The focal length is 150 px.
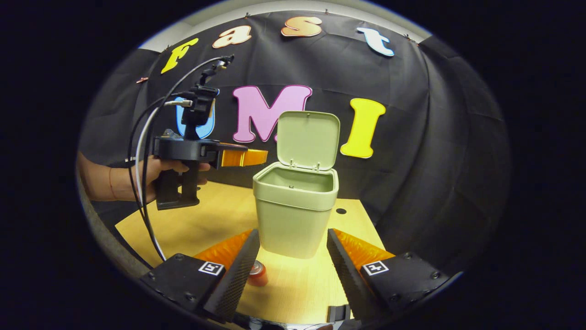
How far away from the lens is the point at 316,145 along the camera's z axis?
0.432 m

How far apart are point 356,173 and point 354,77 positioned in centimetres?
49.8

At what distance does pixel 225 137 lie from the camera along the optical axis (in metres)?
0.632

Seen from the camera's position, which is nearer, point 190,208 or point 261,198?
point 261,198

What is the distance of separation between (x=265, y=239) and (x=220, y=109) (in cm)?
62.9

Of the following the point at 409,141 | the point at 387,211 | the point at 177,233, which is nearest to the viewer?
the point at 177,233

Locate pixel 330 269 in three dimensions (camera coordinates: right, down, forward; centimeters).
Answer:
(10.3, 31.6, 31.6)

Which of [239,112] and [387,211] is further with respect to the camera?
[387,211]

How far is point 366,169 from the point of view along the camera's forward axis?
633mm

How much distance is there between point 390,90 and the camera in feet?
1.436

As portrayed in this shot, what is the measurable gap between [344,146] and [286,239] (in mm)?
468

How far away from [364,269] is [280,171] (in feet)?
1.426

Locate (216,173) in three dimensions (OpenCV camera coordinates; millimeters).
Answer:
(-455, 17, 779)

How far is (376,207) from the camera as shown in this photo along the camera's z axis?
28.16 inches

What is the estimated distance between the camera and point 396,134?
20.48 inches

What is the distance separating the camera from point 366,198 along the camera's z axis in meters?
0.710

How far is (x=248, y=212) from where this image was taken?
593 mm

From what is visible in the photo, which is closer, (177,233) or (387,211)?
(177,233)

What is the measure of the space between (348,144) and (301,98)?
29.0 centimetres

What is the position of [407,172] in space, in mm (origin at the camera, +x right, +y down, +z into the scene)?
(583, 12, 588)

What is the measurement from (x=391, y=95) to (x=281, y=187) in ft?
2.049

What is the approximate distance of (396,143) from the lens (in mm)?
540

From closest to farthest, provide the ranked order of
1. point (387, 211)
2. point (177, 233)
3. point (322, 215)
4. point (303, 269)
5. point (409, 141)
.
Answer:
point (322, 215), point (303, 269), point (177, 233), point (409, 141), point (387, 211)
